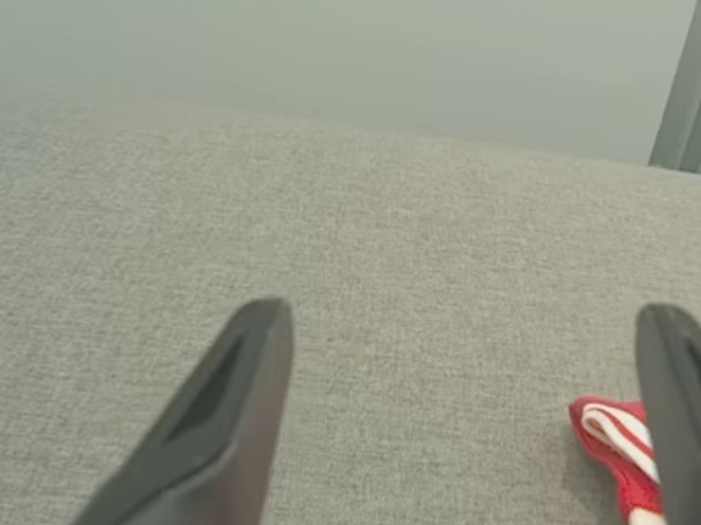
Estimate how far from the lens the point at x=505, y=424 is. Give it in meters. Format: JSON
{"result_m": 0.266}

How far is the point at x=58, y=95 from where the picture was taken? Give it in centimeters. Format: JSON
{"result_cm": 47.1}

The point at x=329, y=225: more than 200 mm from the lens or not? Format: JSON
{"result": true}

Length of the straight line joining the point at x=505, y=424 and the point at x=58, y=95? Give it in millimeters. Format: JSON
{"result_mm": 320}

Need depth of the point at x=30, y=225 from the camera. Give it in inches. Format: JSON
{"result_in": 13.5}

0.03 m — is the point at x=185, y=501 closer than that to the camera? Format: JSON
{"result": false}

